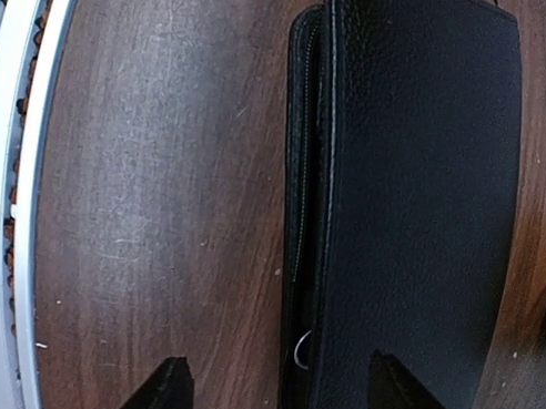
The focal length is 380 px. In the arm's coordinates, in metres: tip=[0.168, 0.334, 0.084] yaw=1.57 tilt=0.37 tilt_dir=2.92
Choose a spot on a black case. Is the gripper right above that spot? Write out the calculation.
Black case: pixel (403, 139)
Going straight down, the gripper lands at: (266, 288)
Offset right in the image ≈ 0.045 m
Offset up in the image ≈ 0.064 m
Image right, in the arm's axes = (cos(yaw), sin(yaw)) = (cos(1.57), sin(1.57)) = (0.001, 1.000)
Image up, in the arm's axes = (-sin(yaw), cos(yaw)) = (-1.000, 0.001)
Move = offset right × image right + offset up × image up = 0.045 × (0.001, 1.000) + 0.064 × (-1.000, 0.001) = (-0.064, 0.045) m
New position = tip + move = (0.168, 0.334) + (-0.064, 0.045) = (0.104, 0.379) m
Length of the move = √((-0.064)² + 0.045²) = 0.078 m
Lined up (within 0.02 m)? 0.078 ≥ 0.02, so no
